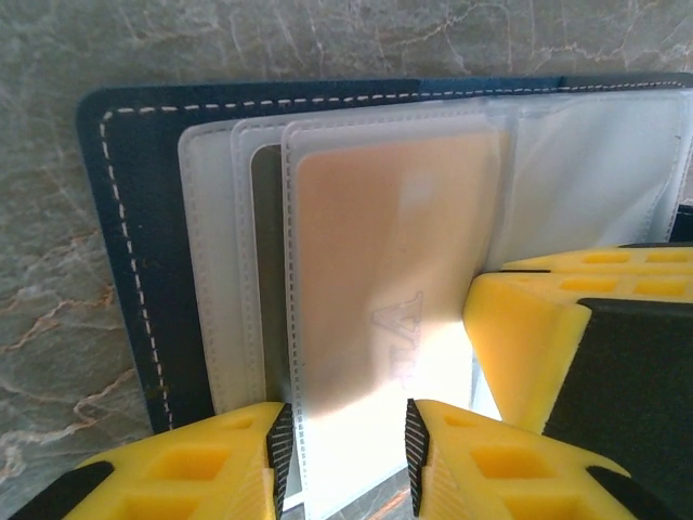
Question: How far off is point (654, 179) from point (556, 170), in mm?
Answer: Roughly 53 mm

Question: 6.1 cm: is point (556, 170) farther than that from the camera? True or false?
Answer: True

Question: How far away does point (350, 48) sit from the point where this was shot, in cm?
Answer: Roughly 7.7 cm

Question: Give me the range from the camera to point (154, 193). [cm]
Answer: Roughly 6.9 cm

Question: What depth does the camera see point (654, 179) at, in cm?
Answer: Roughly 13.7 cm

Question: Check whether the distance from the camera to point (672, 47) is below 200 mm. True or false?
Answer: True

